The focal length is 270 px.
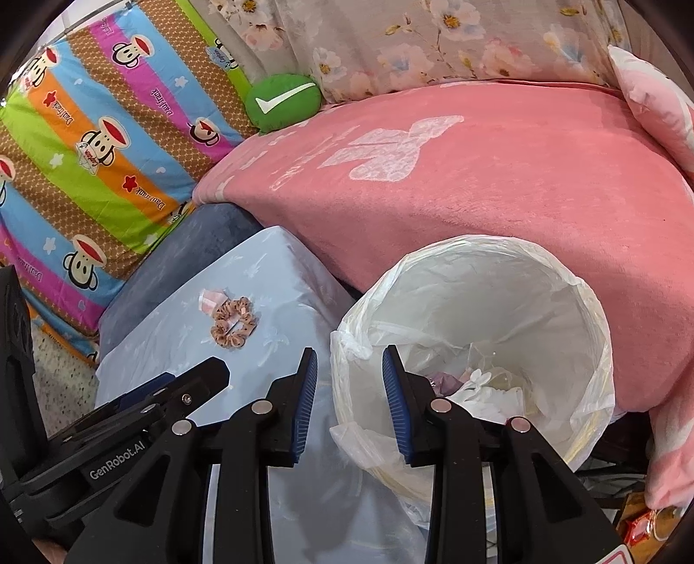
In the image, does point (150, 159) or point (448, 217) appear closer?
point (448, 217)

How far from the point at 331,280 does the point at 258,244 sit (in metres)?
0.152

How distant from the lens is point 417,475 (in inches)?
6.04

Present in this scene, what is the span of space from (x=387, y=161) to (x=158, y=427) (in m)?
0.424

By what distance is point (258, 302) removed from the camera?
35.8 centimetres

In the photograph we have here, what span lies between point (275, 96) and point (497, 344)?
1245mm

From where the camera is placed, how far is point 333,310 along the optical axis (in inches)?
15.57

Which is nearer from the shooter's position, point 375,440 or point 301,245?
point 375,440

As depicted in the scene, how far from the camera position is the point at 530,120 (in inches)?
12.85

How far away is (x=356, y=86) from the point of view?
865 mm

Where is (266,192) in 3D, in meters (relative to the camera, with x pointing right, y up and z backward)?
(-0.180, 0.217, -0.542)

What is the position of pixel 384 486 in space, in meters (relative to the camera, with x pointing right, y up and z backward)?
(0.027, -0.146, -0.162)

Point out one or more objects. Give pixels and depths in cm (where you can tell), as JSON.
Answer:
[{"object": "striped cartoon-monkey cover", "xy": [87, 152]}, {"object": "pink blanket", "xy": [477, 173], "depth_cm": 29.0}, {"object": "light blue palm-print cloth", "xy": [269, 295], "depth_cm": 35.8}, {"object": "green check-mark cushion", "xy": [282, 101], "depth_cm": 94.7}, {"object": "white bag-lined bin", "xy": [477, 329], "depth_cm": 34.3}, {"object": "small pink-and-white packet", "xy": [210, 301], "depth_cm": 36.8}]

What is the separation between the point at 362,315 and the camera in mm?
255

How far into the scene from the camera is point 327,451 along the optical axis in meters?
0.194

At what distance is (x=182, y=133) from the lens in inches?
31.56

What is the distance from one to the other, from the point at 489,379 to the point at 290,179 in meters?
0.494
